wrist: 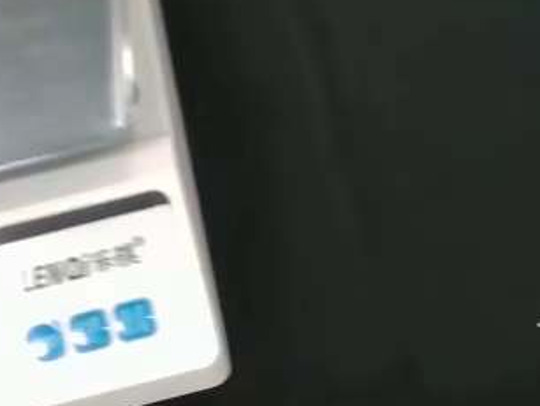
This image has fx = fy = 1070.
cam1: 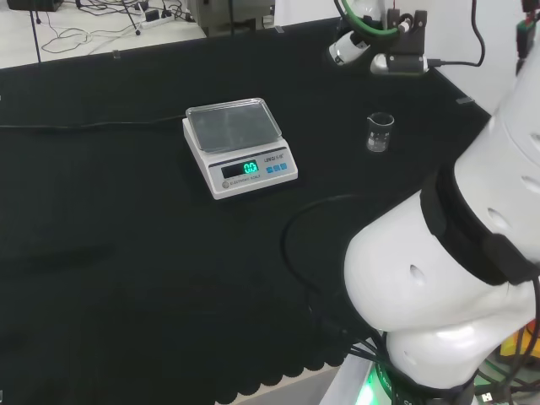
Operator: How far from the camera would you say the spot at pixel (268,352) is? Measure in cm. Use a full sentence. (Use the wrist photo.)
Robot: The spot at pixel (268,352) appears at a camera distance of 39.6 cm.
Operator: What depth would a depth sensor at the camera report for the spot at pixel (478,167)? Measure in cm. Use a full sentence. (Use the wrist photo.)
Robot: Judging by eye, the spot at pixel (478,167) is 43.2 cm from the camera.
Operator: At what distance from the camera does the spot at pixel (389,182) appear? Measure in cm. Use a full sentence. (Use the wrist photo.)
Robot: The camera sees the spot at pixel (389,182) at a depth of 43.3 cm.
